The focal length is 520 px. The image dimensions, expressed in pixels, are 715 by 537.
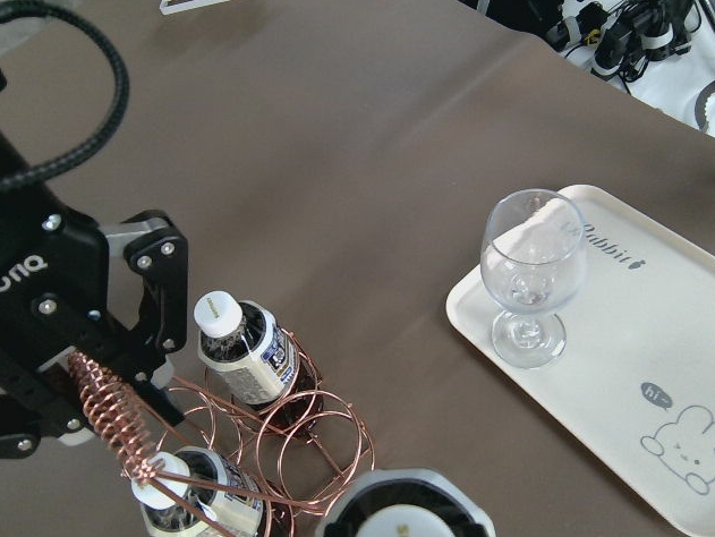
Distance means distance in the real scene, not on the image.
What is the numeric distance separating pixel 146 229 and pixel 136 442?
0.09m

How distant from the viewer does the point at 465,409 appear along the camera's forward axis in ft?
1.64

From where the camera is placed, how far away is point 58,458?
590mm

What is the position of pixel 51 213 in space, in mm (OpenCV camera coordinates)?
(-111, -20, 191)

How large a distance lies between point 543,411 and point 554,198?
0.22 meters

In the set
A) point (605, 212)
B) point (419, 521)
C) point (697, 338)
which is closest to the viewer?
point (419, 521)

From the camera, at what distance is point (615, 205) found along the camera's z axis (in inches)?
21.93

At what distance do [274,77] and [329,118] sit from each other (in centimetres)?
14.5

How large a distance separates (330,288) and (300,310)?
0.04 m

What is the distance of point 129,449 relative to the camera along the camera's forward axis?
0.23m

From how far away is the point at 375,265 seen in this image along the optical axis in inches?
23.85

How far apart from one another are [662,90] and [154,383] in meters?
0.79

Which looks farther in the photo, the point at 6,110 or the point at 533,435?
the point at 6,110

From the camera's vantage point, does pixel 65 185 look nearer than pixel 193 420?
No

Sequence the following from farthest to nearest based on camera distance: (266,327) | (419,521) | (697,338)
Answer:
(697,338)
(266,327)
(419,521)

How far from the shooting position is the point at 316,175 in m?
0.70

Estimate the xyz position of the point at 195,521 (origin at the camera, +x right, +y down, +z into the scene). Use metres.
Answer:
(-0.103, 0.161, 0.333)

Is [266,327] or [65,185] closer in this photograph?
[266,327]

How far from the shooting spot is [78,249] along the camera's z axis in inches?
7.87

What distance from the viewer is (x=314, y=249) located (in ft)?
2.10

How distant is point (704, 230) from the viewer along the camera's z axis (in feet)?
1.72

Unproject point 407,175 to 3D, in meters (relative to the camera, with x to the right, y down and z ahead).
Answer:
(0.063, -0.118, 0.658)

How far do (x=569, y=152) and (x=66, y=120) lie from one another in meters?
0.82
